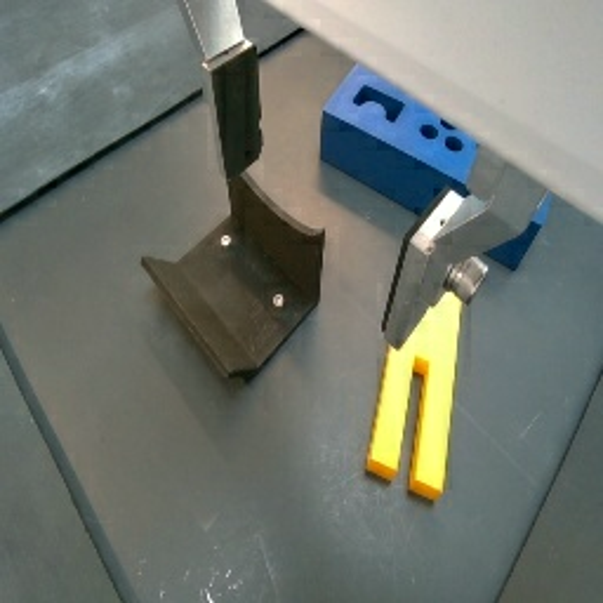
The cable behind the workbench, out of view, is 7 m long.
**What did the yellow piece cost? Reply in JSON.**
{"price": null, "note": "can't tell from the photo"}

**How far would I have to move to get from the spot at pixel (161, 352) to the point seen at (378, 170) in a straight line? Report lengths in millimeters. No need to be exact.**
259 mm

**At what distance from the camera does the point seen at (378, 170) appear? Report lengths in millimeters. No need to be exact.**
394 mm

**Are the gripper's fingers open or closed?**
Open, apart from each other

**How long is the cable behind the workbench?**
The cable behind the workbench is 7 m long.

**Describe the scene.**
A gripper with two metal fingers reaches over a dark grey surface. On the surface are a black angled bracket-like part with two screws, a blue block with holes and cutouts, and a yellow forked piece. A pale, blurry shape covers the top right corner.

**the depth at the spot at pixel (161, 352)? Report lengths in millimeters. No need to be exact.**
322 mm

